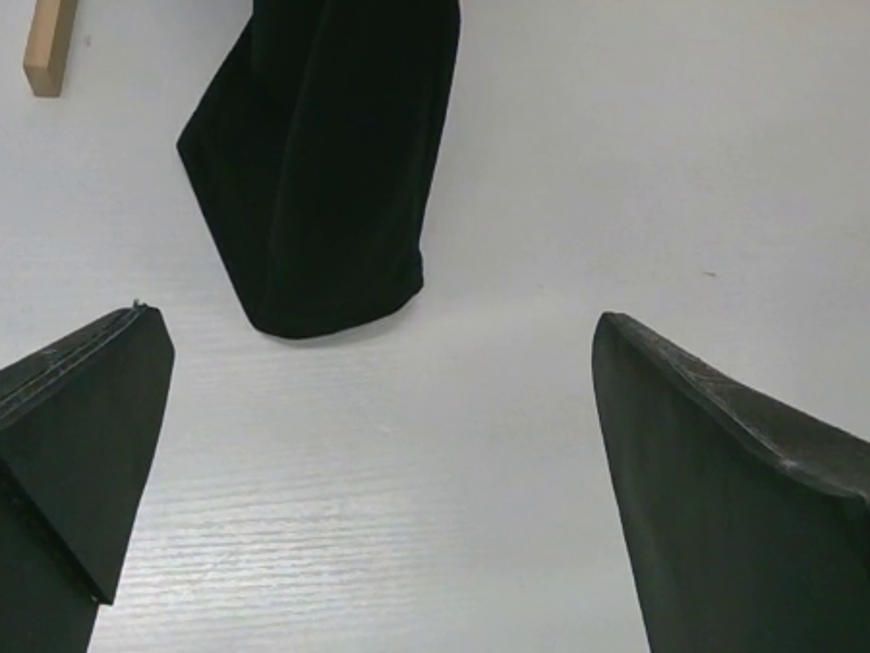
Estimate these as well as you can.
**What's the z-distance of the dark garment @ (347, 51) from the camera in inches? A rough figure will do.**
10 in.

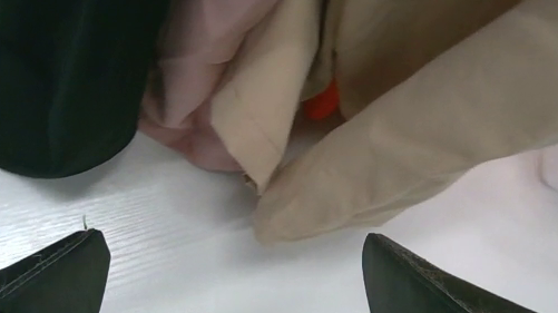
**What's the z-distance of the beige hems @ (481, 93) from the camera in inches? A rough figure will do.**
7 in.

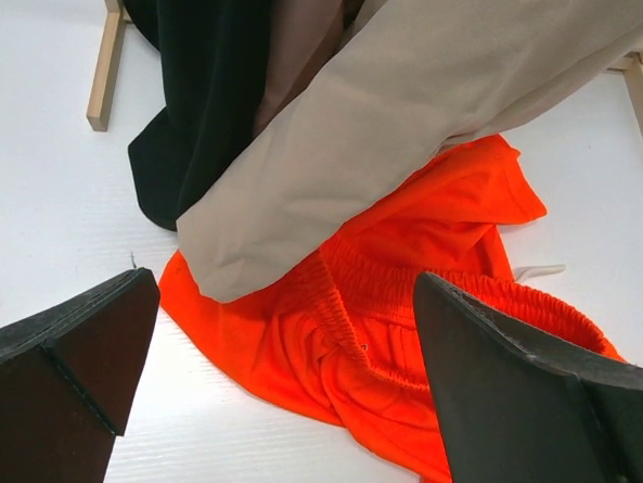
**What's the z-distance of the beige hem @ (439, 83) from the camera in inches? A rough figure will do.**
7 in.

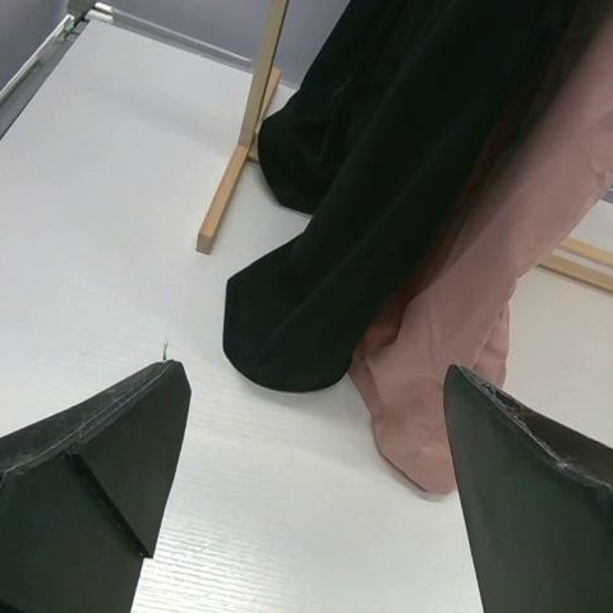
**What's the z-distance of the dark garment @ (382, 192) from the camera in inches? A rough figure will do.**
12 in.

